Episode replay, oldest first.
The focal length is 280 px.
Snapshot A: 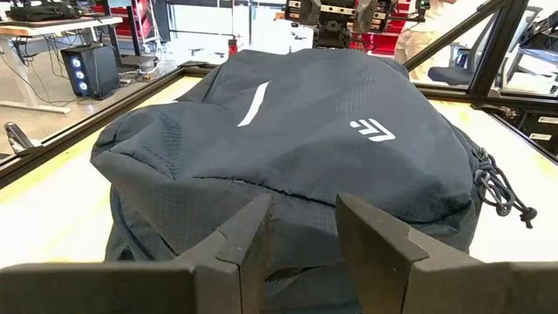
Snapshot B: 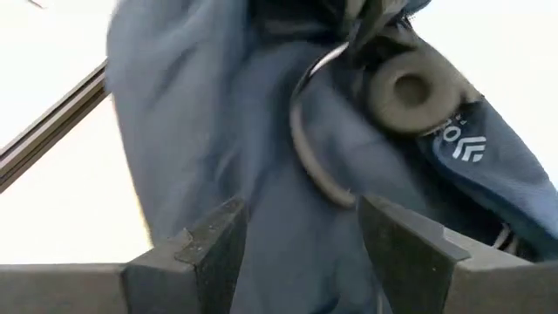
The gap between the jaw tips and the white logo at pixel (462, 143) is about 15.5 cm.
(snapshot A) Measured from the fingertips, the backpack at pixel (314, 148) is 5.5 cm away.
